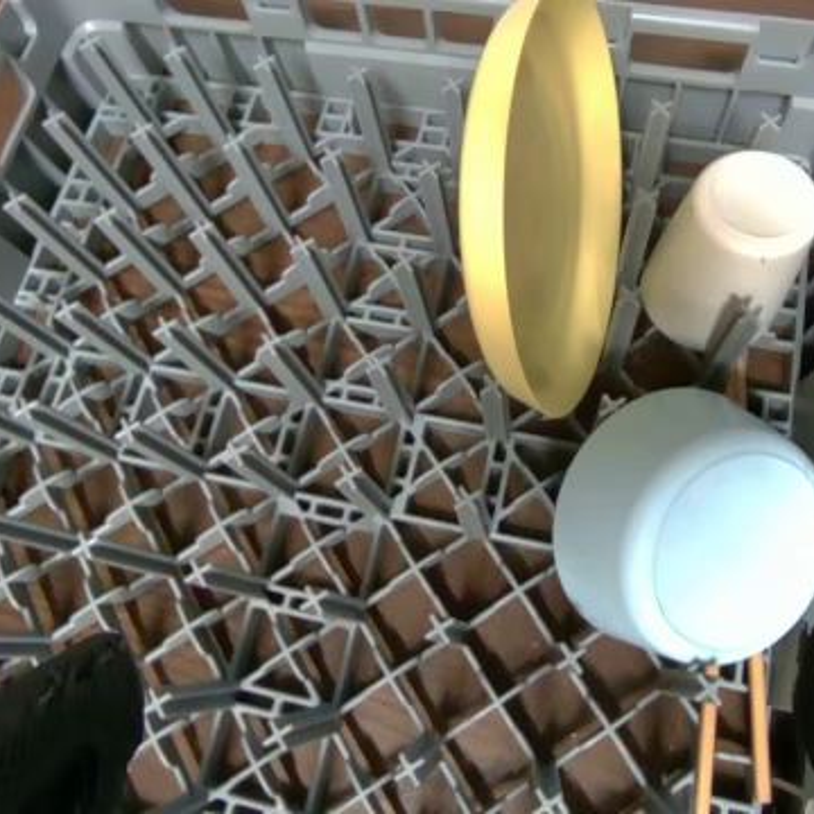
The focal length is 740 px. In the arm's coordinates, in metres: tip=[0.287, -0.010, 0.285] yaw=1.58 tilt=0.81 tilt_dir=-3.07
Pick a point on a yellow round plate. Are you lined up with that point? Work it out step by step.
Yellow round plate: pixel (539, 193)
Spot straight below the gripper: (486, 672)
Offset right in the image: about 0.027 m
Offset up in the image: about 0.214 m
Image right, in the arm's axes = (cos(yaw), sin(yaw)) = (cos(1.58), sin(1.58)) = (-0.009, 1.000)
Image up, in the arm's axes = (-sin(yaw), cos(yaw)) = (-1.000, -0.009)
Move = offset right * image right + offset up * image up = 0.027 * (-0.009, 1.000) + 0.214 * (-1.000, -0.009) = (-0.214, 0.025) m
New position = tip + move = (0.287, -0.010) + (-0.214, 0.025) = (0.073, 0.015) m
Distance to move = sqrt((-0.214)^2 + 0.025^2) = 0.215 m
Lined up (within 0.02 m)? 0.215 >= 0.02, so no
